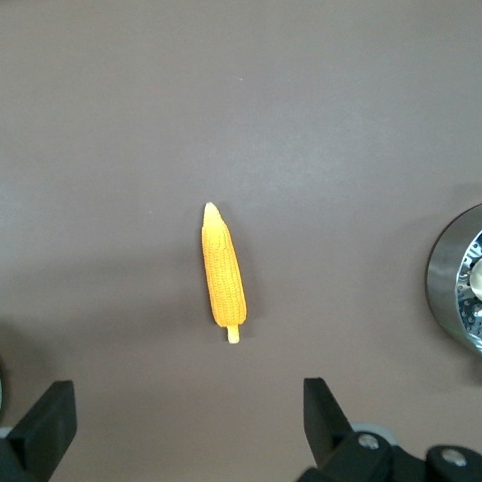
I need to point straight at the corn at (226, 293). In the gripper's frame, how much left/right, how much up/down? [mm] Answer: right: 29 millimeters, then down: 59 millimeters
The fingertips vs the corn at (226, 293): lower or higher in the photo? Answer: lower
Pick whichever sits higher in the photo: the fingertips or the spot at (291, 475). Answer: the fingertips
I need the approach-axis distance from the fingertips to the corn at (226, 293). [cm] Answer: about 38.9 centimeters
